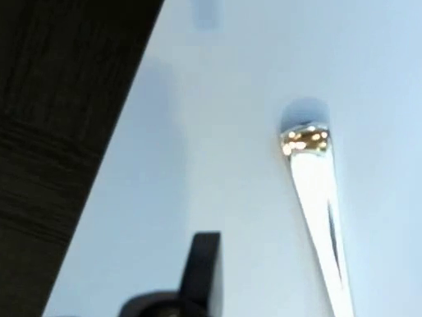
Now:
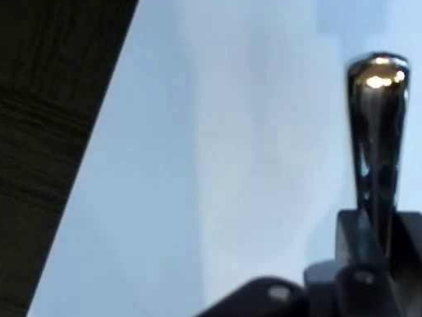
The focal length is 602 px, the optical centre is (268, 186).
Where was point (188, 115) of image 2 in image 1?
[180, 208]
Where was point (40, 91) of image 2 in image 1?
[13, 113]
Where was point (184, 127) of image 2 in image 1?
[175, 220]
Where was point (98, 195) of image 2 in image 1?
[84, 288]
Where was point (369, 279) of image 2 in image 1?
on the gripper
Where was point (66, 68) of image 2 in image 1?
[41, 89]
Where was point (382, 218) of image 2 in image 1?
moved
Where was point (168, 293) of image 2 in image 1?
out of view
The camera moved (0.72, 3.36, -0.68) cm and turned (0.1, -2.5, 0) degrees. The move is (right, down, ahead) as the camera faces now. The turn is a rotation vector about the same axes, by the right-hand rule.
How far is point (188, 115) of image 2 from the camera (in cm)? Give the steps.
In image 1: (180, 208)
Lens distortion: small
Without the rotation = (180, 208) rotated by (-0.1, 2.5, 0) degrees = (207, 209)
Disparity in y = 209 − 115 = 94 px
Pixels from centre = 209 − 186 = 23 px
Depth = (focal length × move down − pixels from centre × move ahead) / disparity = (602 × 3.36 − 23 × (-0.68)) / 94 = (2022.72 − (-15.64)) / 94 = 2038.36 / 94 = 21.7 cm
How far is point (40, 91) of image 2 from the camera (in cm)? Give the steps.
In image 1: (13, 113)
Lens distortion: small
Without the rotation = (13, 113) rotated by (-0.1, 2.5, 0) degrees = (43, 115)
Disparity in y = 115 − 91 = 24 px
Pixels from centre = 115 − 186 = -71 px
Depth = (focal length × move down − pixels from centre × move ahead) / disparity = (602 × 3.36 − (-71) × (-0.68)) / 24 = (2022.72 − 48.28) / 24 = 1974.44 / 24 = 82.3 cm
